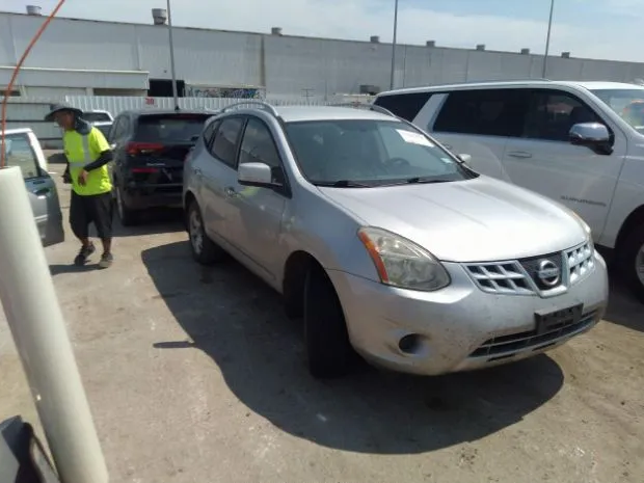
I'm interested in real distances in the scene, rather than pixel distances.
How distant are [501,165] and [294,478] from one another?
4288 millimetres

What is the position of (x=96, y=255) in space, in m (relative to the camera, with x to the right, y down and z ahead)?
(-2.69, 0.16, 6.03)

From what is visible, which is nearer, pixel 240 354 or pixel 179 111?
pixel 240 354

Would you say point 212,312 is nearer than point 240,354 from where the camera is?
No

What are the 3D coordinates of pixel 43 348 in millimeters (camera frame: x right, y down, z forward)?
(-936, 359, 1698)

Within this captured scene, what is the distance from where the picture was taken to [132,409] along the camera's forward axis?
2.90 meters

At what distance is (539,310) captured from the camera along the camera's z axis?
8.60 ft

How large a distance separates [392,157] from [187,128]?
4256 millimetres

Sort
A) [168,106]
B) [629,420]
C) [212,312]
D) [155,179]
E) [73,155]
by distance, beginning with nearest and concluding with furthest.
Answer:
[629,420] → [212,312] → [73,155] → [155,179] → [168,106]

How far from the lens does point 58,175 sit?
42.1 ft

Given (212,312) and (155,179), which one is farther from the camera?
(155,179)

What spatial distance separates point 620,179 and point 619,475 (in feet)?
9.42

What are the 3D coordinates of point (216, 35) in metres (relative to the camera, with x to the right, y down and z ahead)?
(-7.64, -14.90, 36.59)

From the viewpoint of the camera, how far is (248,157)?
426 cm

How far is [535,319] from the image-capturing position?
2.61 m

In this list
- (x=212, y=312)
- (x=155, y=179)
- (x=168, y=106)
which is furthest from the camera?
(x=168, y=106)

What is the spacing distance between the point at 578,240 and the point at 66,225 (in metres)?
7.36

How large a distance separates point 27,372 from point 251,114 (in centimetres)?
311

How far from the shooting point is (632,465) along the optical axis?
8.05 feet

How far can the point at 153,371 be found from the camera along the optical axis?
332 centimetres

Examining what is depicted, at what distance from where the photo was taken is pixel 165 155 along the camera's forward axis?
22.8 feet

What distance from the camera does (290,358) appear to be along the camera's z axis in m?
3.48

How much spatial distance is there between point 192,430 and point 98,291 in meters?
2.61
